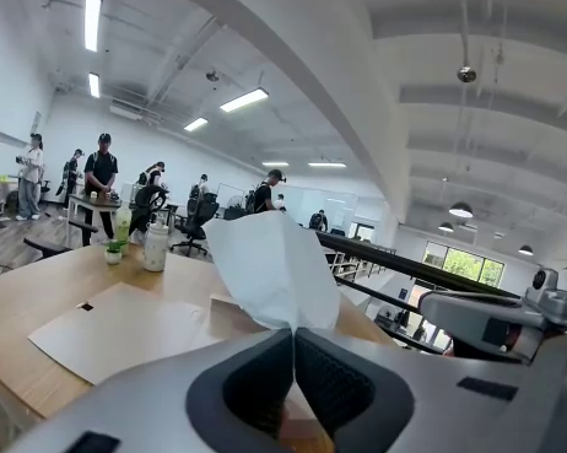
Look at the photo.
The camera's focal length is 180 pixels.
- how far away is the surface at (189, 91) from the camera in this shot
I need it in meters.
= 3.721
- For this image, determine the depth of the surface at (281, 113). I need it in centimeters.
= 411.0
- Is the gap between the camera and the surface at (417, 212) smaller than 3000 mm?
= Nope.
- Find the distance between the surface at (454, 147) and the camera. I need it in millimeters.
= 2998
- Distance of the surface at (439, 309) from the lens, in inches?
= 4.1
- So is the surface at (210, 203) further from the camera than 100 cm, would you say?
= Yep.
